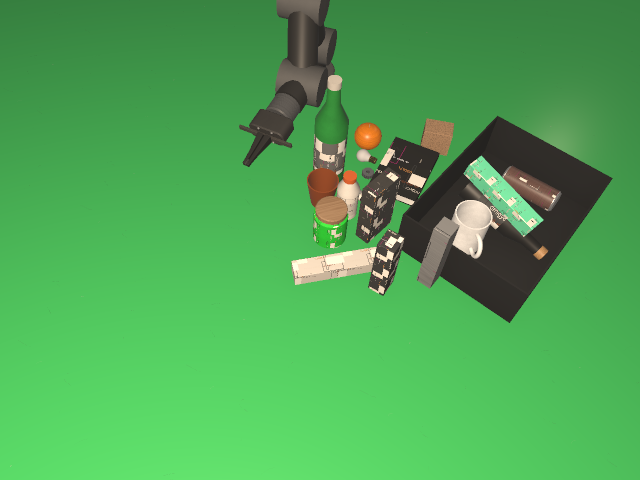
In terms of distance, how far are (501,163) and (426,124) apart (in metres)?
0.22

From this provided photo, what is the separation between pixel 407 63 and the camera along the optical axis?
170.4 centimetres

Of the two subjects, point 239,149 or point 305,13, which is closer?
point 305,13

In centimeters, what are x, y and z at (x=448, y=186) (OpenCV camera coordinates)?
(31.1, -13.0, 141.4)

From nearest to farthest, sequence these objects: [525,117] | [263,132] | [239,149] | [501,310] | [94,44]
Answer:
[501,310], [263,132], [239,149], [525,117], [94,44]

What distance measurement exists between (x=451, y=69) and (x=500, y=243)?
2.008 ft

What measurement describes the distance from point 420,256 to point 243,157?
1.687ft

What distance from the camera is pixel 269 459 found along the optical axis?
1063mm

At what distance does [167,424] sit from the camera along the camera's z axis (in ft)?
3.58

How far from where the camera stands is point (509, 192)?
1271mm

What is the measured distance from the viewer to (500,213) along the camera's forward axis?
1.31m

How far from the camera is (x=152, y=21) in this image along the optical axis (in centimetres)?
177.0

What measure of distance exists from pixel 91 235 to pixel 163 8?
0.86m

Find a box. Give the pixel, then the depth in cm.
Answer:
[377,204], 123.1 cm

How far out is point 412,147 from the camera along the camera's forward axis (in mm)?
1484

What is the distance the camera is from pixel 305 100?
1.35 metres

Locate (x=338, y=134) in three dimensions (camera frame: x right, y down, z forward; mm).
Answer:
(41, -232, 1284)

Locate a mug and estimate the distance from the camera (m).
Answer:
(472, 218), 1.337 m

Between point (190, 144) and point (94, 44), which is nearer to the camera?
point (190, 144)
